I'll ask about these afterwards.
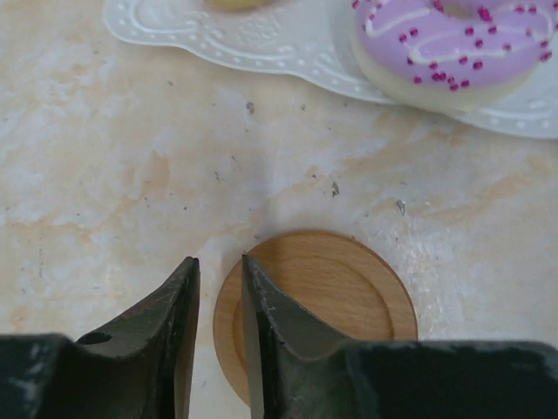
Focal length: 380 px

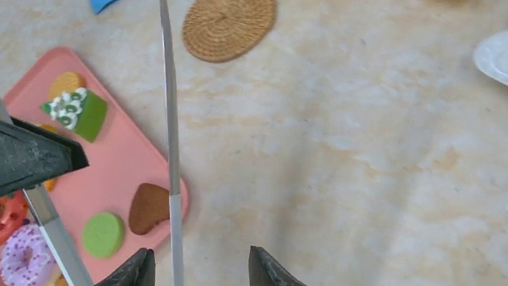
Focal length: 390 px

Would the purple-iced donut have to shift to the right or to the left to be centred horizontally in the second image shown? right
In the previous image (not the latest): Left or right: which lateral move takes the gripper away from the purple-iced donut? left
